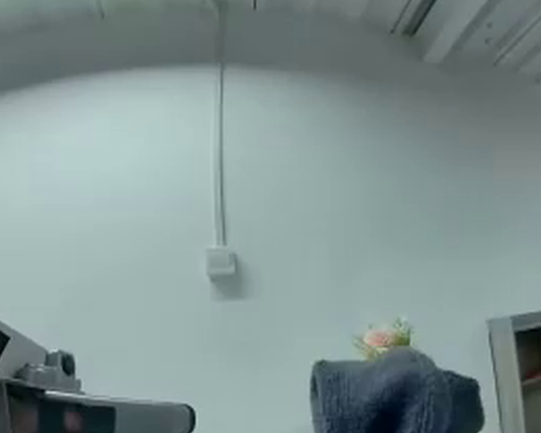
Input: At what distance from the camera does the spot at pixel (327, 30) appear?
Output: 1.55 meters
Input: does the spot at pixel (217, 236) sit further than 2 meters away from the lens
Output: No
Input: Say the depth of the spot at pixel (188, 105).
Output: 1.28 meters
Input: Please compare the spot at pixel (348, 88) and the spot at pixel (173, 225) and say which is nearer to the camera.
Output: The spot at pixel (173, 225)
